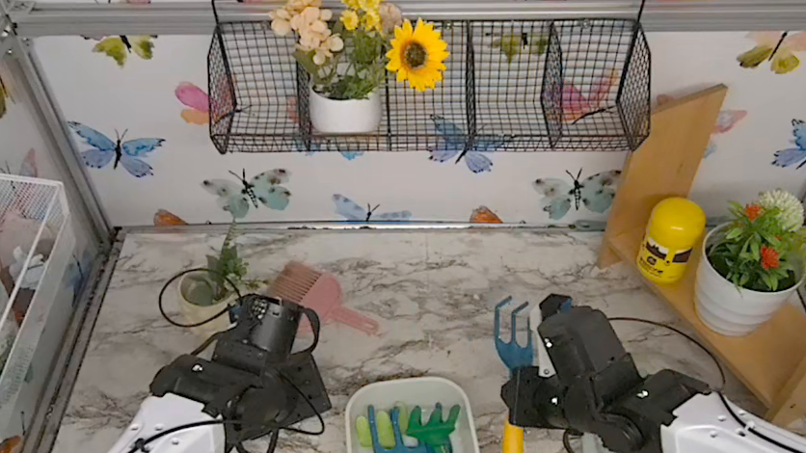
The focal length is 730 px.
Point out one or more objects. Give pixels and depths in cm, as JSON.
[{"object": "white pot red flowers", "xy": [752, 260], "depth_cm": 88.5}, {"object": "wooden corner shelf", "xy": [780, 362], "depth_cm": 96.6}, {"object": "yellow jar", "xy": [676, 224], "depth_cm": 99.5}]
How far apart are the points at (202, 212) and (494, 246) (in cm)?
50.2
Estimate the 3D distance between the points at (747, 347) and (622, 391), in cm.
41.2
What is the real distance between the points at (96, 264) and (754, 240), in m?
1.03
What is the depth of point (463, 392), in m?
0.96
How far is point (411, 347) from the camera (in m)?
1.08
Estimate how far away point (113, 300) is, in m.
1.15
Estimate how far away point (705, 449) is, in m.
0.57
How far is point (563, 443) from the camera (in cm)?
77.3
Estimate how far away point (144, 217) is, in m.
1.25
